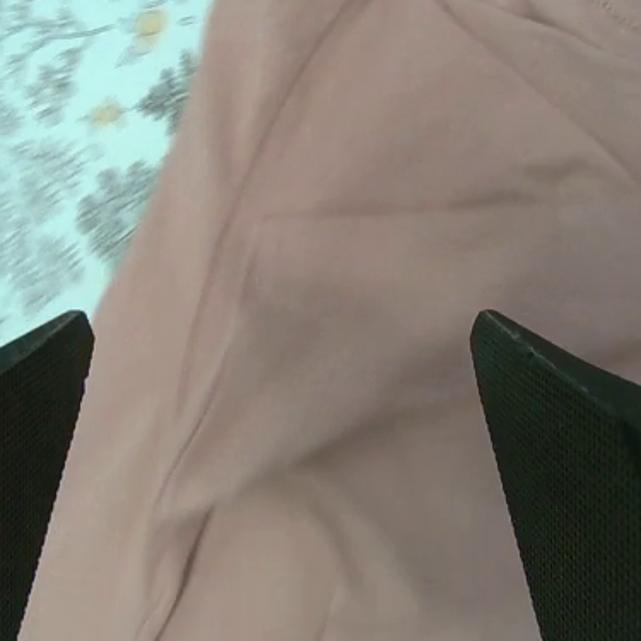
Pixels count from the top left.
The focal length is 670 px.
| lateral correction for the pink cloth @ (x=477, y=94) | Right |
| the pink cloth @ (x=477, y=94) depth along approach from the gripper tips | 0.11 metres |
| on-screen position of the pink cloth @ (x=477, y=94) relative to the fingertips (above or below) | Above |
